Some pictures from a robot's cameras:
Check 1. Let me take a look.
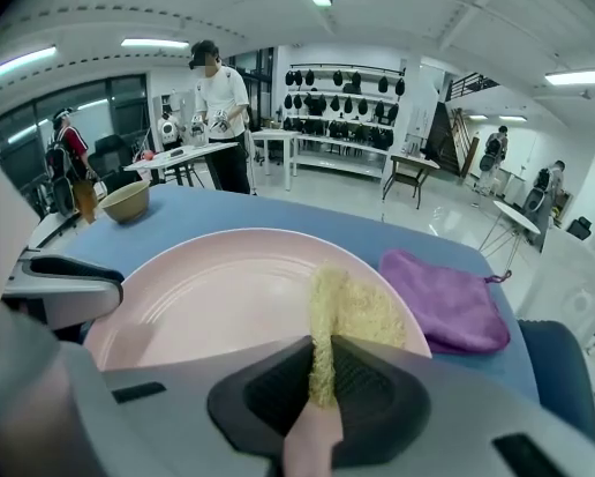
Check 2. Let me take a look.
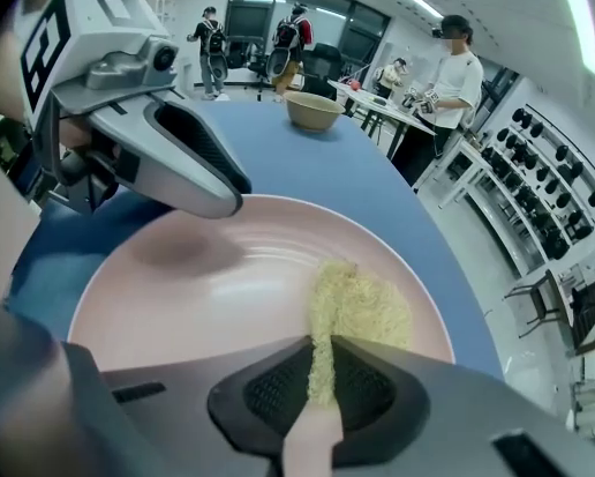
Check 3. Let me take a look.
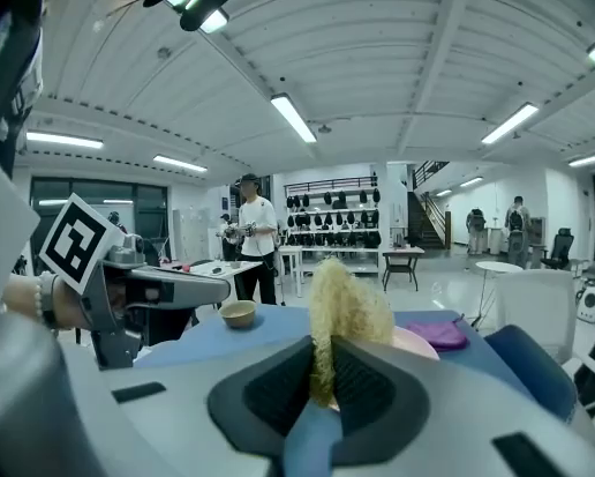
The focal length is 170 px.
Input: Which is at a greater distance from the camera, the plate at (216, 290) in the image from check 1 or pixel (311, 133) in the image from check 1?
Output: Pixel (311, 133) in the image from check 1.
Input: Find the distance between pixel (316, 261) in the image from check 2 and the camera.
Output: 14.0 centimeters, roughly.
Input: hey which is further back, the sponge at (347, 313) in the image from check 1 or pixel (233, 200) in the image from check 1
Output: I'd go with pixel (233, 200) in the image from check 1.
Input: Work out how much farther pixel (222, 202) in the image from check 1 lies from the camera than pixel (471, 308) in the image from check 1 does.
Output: Pixel (222, 202) in the image from check 1 sits 20.3 centimeters further back.
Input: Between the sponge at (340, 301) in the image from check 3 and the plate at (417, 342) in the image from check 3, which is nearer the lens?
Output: The closer one is the sponge.
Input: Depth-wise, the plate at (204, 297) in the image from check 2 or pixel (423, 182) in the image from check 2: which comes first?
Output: The plate at (204, 297) in the image from check 2 is closest.
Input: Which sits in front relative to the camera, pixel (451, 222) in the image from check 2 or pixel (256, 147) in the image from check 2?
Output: Pixel (256, 147) in the image from check 2, by the look of it.
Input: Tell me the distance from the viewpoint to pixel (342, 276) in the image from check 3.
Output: Roughly 11.6 centimeters from the viewpoint.
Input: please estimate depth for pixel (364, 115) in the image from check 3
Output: Estimated at 221.3 centimeters.
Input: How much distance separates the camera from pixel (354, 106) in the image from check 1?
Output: Its depth is about 239.9 centimeters.
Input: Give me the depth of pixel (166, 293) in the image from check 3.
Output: The camera is 13.7 centimeters from pixel (166, 293) in the image from check 3.
